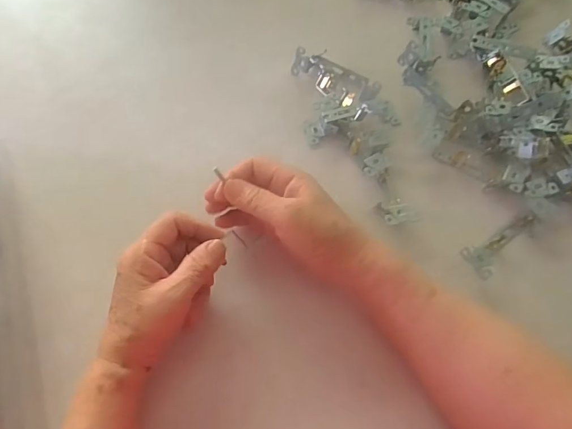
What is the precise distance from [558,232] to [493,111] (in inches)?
5.38

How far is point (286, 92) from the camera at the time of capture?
0.497 m

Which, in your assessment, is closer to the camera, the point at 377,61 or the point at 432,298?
the point at 432,298

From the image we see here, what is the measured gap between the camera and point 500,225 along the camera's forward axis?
17.01 inches

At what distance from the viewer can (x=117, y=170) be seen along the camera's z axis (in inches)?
17.68

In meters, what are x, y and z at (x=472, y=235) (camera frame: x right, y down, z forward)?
(0.182, 0.020, 0.434)

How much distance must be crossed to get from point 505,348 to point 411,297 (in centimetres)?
7.1

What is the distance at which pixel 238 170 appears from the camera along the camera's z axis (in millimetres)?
376

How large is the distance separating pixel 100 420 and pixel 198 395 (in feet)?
0.265

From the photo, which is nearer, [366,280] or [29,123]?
[366,280]

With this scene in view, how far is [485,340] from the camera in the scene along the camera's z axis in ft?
1.068

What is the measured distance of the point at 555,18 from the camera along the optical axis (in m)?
0.547

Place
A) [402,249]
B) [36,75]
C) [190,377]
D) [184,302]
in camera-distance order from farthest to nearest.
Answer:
1. [36,75]
2. [402,249]
3. [190,377]
4. [184,302]

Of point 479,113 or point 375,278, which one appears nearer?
point 375,278

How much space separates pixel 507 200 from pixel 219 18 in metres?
0.401

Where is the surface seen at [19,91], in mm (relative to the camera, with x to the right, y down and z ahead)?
(-320, -147, 486)

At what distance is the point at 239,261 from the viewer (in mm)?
388

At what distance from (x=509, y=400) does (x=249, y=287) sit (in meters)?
0.210

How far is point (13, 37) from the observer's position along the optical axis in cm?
52.2

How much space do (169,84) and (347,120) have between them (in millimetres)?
216

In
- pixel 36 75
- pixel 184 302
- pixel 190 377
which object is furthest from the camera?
pixel 36 75

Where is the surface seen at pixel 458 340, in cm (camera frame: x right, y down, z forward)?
(12.6, 9.2, 32.8)

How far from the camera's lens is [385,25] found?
536 mm
